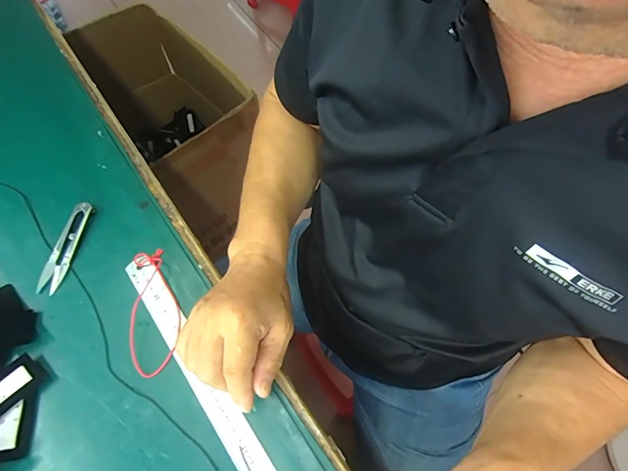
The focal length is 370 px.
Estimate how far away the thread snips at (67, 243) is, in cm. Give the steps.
Edges: (85, 202), (39, 292)
Physical size ≈ 11.0 cm
Size in pixels = √((85 − 39)² + (292 − 202)²) = 101 px
Distance = focal length × physical size / size in pixels = 370 × 11.0 / 101 = 40.3 cm
